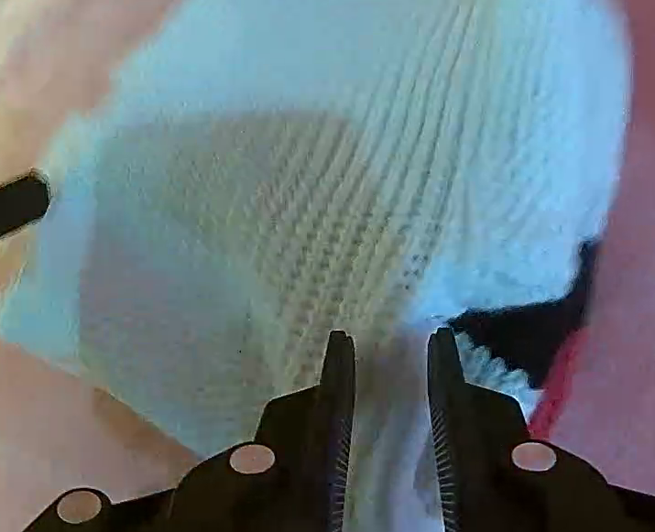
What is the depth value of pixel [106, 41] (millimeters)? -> 366 mm
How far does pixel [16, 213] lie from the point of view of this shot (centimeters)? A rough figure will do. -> 19 cm
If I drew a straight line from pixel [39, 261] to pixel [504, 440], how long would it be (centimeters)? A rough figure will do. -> 19 cm
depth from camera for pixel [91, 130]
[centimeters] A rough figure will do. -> 23 cm
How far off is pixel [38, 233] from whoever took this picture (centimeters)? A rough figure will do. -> 21 cm
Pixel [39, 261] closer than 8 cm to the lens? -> No
